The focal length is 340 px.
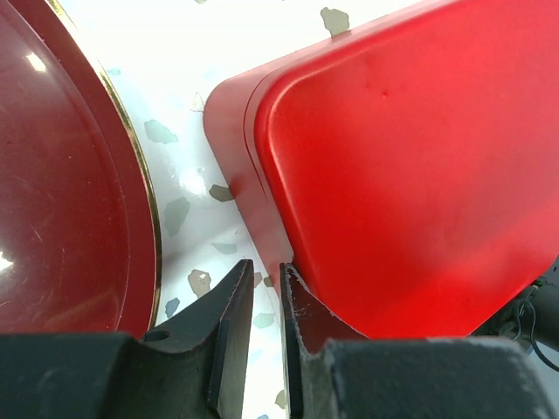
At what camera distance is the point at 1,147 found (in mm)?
128

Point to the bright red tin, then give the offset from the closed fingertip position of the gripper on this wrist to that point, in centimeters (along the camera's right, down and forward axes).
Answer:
(410,175), offset (6.1, -4.0, -0.5)

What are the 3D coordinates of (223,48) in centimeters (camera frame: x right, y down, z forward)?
(-2.9, -7.8, 16.0)

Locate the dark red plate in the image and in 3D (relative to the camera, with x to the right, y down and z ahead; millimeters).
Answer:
(71,175), at (-90, -16, 141)

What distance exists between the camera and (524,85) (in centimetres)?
16.1

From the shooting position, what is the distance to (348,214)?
0.134 m

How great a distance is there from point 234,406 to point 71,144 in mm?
120

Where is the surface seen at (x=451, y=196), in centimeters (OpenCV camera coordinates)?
(7.7, -0.7, 15.7)

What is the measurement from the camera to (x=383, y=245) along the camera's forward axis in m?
0.146

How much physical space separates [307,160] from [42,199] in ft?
0.361

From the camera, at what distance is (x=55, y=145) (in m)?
0.136

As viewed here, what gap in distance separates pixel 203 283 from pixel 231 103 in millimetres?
102

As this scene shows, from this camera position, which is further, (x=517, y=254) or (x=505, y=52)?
(x=517, y=254)

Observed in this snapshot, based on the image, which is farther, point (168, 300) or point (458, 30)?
point (168, 300)

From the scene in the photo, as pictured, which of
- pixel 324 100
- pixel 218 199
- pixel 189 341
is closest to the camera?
pixel 189 341

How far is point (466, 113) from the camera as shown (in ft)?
0.489

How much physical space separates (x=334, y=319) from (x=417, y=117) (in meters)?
0.094

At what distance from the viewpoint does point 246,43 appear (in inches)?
6.49

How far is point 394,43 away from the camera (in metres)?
0.125
